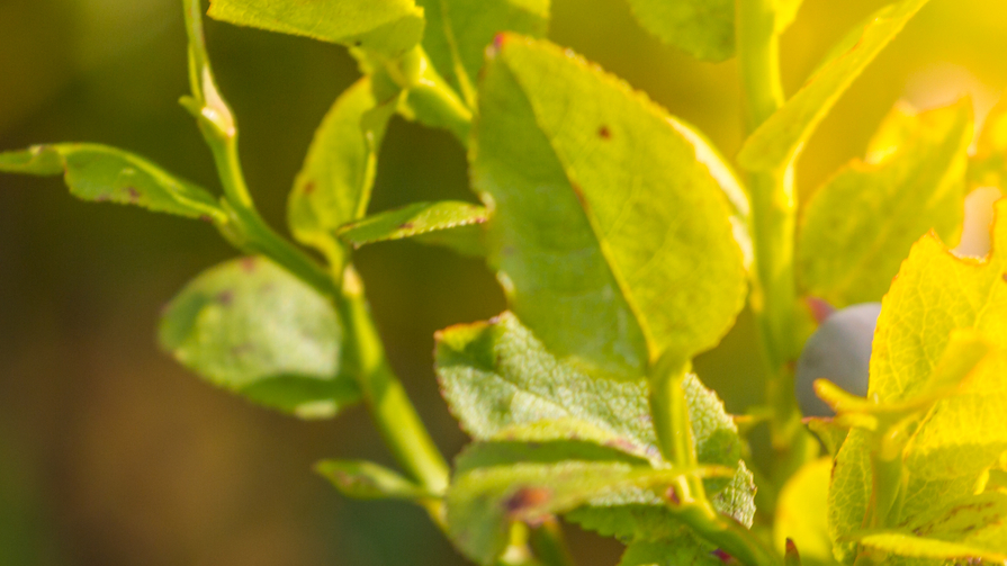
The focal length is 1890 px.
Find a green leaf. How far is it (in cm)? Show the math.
Position in the image: (602, 214)
Endpoints: (503, 38), (683, 358)
Span in pixels = √((683 − 503)² + (358 − 38)²) = 367 px
Real span ≈ 1.5 cm
Distance = focal length × real span / span in pixels = 1890 × 1.5 / 367 = 7.7 cm
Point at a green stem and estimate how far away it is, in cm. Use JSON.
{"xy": [769, 182], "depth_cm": 8.5}
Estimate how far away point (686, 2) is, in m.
0.085
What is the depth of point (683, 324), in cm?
7.5
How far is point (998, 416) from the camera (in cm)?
7.5
